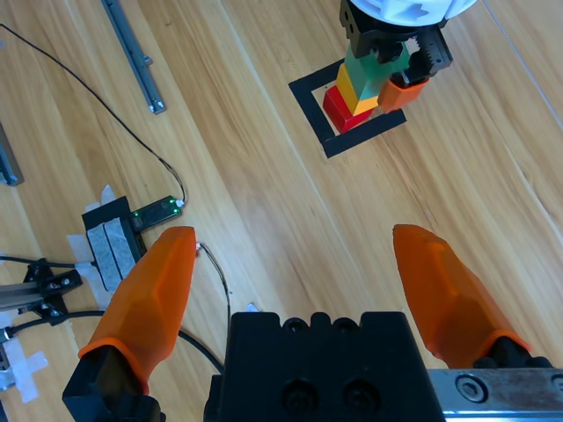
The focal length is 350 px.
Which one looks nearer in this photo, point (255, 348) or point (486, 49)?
point (255, 348)

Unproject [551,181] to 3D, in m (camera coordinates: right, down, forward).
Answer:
(0.305, -0.042, 0.385)

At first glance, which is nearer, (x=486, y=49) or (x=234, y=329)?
(x=234, y=329)

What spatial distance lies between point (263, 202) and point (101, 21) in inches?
11.98

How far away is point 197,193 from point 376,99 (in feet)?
0.709

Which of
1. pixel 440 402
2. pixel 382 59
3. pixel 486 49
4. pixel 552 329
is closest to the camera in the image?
pixel 440 402

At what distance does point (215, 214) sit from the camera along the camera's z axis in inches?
15.47

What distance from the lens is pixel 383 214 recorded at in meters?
0.388

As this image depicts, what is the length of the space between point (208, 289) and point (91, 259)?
0.138 meters

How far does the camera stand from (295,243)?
0.387 meters

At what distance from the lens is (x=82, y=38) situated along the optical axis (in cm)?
42.0

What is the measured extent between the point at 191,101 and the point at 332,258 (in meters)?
0.246

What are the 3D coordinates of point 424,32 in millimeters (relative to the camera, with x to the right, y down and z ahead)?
(93, -122, 223)

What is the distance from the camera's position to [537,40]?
40.3cm

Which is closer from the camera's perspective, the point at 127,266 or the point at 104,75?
the point at 127,266

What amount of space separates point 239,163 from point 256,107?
69mm

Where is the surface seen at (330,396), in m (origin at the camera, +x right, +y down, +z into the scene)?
(0.009, 0.034, 0.064)

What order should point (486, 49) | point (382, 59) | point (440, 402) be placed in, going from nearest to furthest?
point (440, 402), point (382, 59), point (486, 49)

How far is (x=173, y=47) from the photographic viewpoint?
1.365 feet

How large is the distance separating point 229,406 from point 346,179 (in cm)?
34.9

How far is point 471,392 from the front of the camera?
7.3cm

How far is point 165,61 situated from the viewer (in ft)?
1.359

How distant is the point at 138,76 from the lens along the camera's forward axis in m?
0.398
